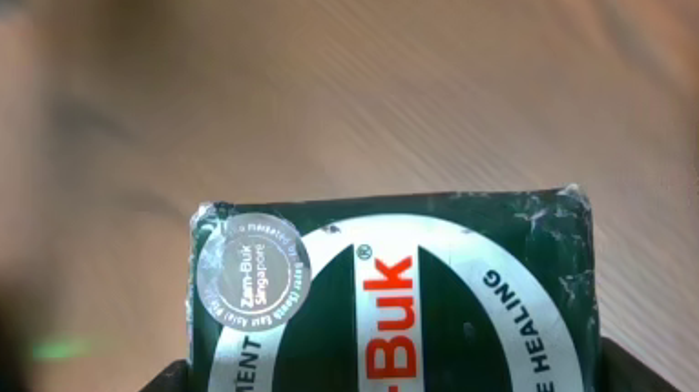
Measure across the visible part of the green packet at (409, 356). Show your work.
Real size: about 5.9 cm
Edge pixels: (190, 364), (597, 351)
Size in the image = sqrt((597 - 190)^2 + (364 - 351)^2) = 407 px
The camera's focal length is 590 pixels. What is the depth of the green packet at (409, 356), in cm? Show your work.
Distance from the camera = focal length * real size / size in the image = 590 * 5.9 / 407 = 8.6 cm
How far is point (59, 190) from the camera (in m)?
0.41
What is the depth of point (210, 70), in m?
0.33
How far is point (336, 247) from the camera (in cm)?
8.8
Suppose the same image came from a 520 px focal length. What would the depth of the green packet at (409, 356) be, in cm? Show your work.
Distance from the camera = focal length * real size / size in the image = 520 * 5.9 / 407 = 7.5 cm
